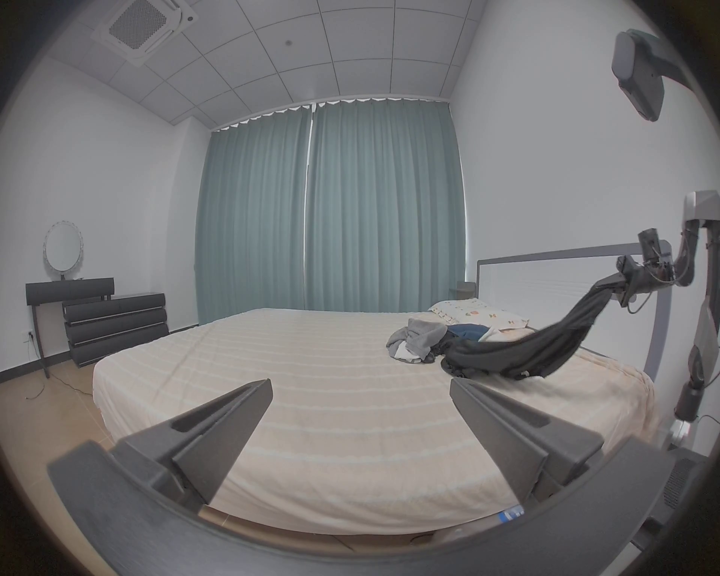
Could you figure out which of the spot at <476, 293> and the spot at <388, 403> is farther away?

spot at <476, 293>

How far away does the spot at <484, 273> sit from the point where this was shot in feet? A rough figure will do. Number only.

5

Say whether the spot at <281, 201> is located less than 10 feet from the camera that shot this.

Yes

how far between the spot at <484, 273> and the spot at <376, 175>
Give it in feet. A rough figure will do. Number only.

5

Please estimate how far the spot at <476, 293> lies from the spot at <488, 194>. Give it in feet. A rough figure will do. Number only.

3

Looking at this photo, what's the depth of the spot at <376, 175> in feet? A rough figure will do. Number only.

6

